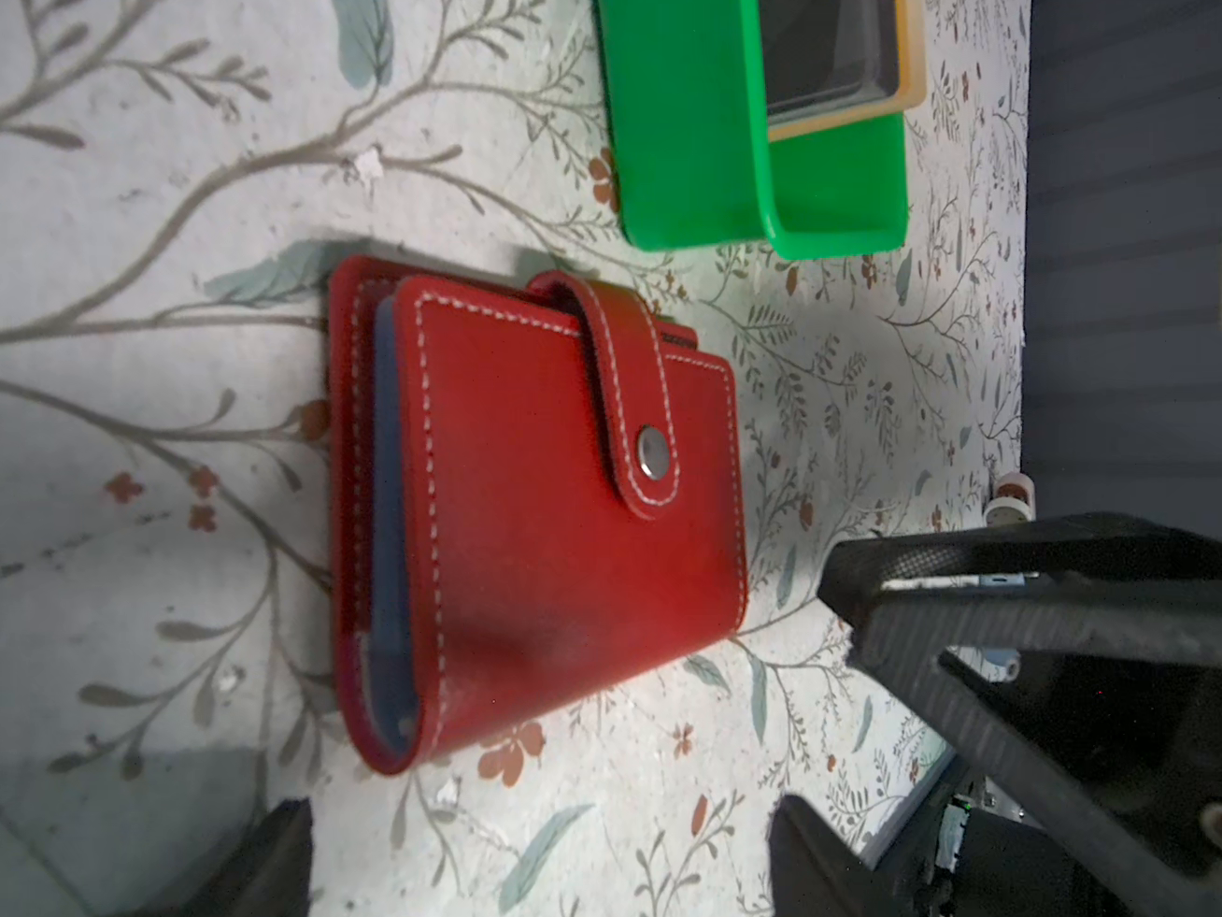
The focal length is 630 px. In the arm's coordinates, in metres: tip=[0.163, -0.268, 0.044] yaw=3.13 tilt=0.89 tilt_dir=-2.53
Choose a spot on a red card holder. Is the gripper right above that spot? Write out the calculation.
Red card holder: pixel (534, 537)
Where the gripper would land: (409, 770)
Offset right in the image: about 0.009 m
Offset up in the image: about 0.041 m
Image right, in the arm's axes = (cos(yaw), sin(yaw)) = (cos(3.13), sin(3.13)) = (-1.000, 0.012)
Image up, in the arm's axes = (-sin(yaw), cos(yaw)) = (-0.012, -1.000)
Move = offset right * image right + offset up * image up = 0.009 * (-1.000, 0.012) + 0.041 * (-0.012, -1.000) = (-0.009, -0.041) m
New position = tip + move = (0.163, -0.268) + (-0.009, -0.041) = (0.154, -0.309) m
Length of the move = sqrt((-0.009)^2 + (-0.041)^2) = 0.042 m
Lined up (within 0.02 m)? 0.042 >= 0.02, so no
